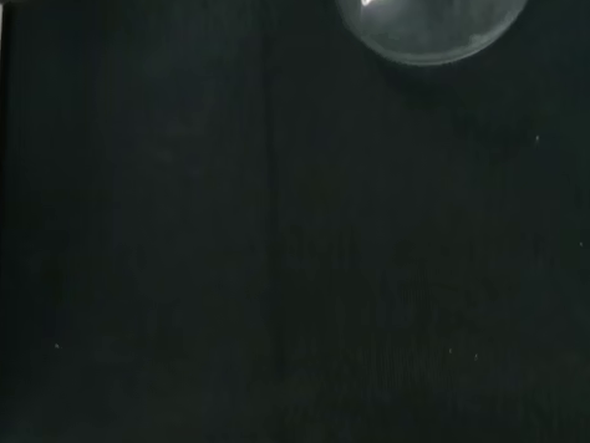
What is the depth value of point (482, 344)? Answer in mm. 169
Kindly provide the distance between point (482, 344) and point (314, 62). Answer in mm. 84
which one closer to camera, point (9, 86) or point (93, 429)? point (93, 429)
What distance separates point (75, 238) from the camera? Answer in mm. 200
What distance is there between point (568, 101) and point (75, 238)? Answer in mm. 128
